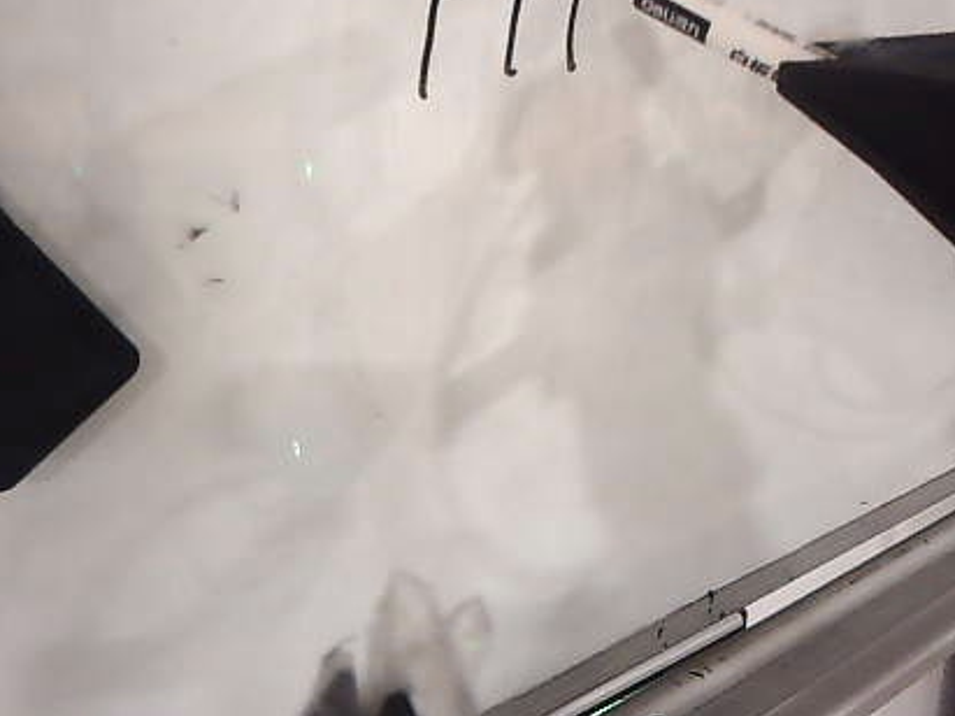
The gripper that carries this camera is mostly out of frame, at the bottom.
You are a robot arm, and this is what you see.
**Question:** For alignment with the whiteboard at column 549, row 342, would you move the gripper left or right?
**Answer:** Right.

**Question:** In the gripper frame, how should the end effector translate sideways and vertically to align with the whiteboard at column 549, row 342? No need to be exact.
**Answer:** 4 cm to the right, then 13 cm down.

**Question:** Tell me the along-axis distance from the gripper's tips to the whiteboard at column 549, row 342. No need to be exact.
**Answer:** 27 cm.

